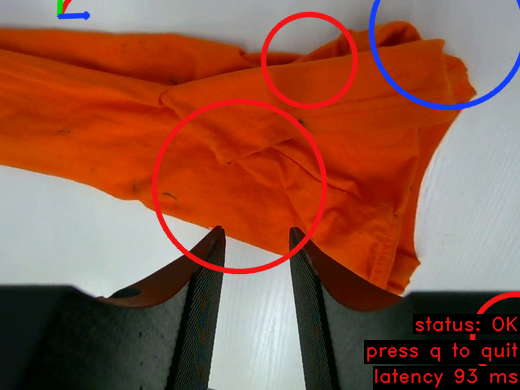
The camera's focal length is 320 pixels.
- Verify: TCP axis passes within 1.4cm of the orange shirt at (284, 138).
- No
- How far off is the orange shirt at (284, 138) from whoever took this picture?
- About 22.7cm
